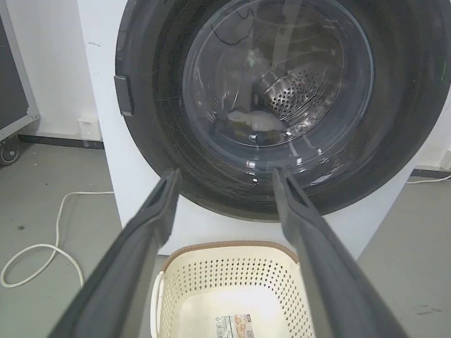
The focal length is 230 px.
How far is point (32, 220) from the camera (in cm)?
72.7
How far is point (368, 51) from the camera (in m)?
0.339
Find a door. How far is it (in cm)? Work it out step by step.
Location: (402, 114)
Opposite edges: (119, 108), (442, 108)
Size in pixels = 442 - 119 = 323 px
True size ≈ 48.7 cm
Depth = focal length * true size / size in pixels = 230 * 48.7 / 323 = 34.7 cm
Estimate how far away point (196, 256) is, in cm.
51.9
